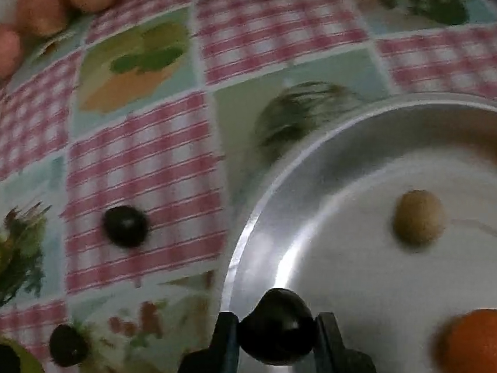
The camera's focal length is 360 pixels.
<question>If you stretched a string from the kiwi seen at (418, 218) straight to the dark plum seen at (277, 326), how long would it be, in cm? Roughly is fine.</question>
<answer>Approximately 9cm</answer>
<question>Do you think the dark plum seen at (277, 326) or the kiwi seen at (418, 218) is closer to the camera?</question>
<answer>The dark plum</answer>
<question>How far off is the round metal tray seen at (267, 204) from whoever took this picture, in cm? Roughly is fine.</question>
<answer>Approximately 17cm</answer>
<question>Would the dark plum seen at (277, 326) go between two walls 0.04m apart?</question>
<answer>Yes</answer>
